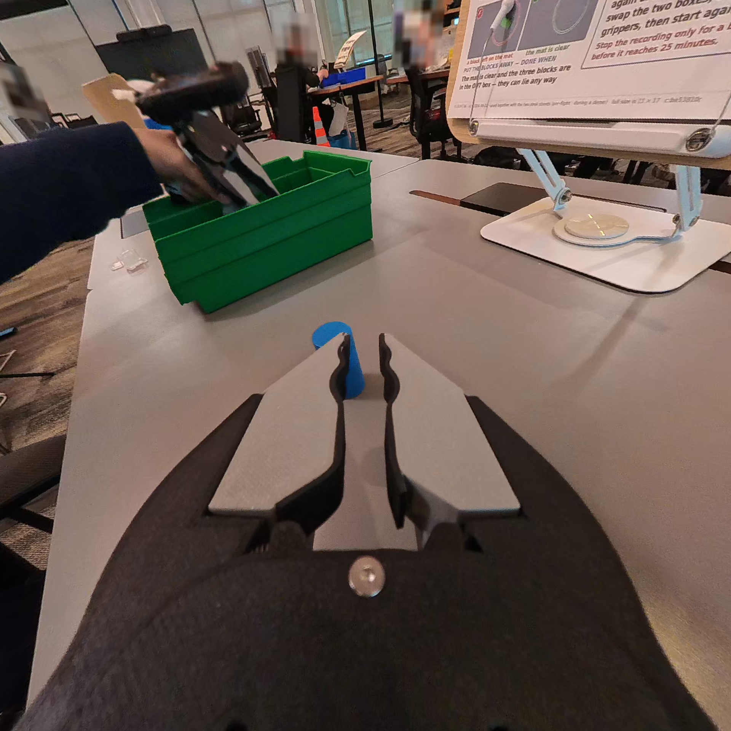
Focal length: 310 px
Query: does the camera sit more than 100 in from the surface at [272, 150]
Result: No.
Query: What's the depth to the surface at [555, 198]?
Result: 40.5 cm.
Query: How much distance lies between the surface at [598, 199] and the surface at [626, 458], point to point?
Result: 42.4 cm.
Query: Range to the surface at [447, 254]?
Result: 40.3 cm.
